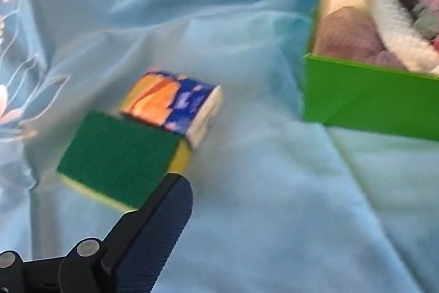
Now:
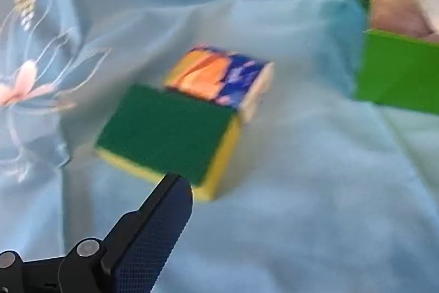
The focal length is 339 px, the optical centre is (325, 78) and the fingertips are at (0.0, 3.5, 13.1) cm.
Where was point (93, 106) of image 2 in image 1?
[53, 133]
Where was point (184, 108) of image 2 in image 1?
[136, 135]
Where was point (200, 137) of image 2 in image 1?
[151, 164]
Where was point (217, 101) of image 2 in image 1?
[166, 127]
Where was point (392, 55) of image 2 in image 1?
[337, 78]
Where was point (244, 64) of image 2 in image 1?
[193, 88]
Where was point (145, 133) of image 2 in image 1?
[100, 160]
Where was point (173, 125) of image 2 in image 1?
[125, 152]
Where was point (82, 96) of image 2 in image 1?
[43, 125]
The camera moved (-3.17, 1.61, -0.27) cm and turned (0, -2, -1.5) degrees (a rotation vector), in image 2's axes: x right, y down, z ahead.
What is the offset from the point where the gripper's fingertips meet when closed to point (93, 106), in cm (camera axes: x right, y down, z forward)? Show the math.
In image 1: (53, 133)
Lens distortion: too large to triangulate
Depth ≈ 20.8 cm
Right of the camera ≈ -17.3 cm
Down from the camera ≈ 2.0 cm
Offset = (right, down, depth) − fingertips = (-17.3, 2.0, 20.8) − (0.0, 3.5, 13.1) = (-17.3, -1.5, 7.7) cm
Between the fingers? no
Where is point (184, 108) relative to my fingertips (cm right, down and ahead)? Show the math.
In image 1: (136, 135)
Lens distortion: too large to triangulate
Depth ≈ 22.0 cm
Right of the camera ≈ -9.8 cm
Down from the camera ≈ 2.1 cm
Offset = (right, down, depth) − fingertips = (-9.8, 2.1, 22.0) − (0.0, 3.5, 13.1) = (-9.8, -1.4, 8.9) cm
Between the fingers? no
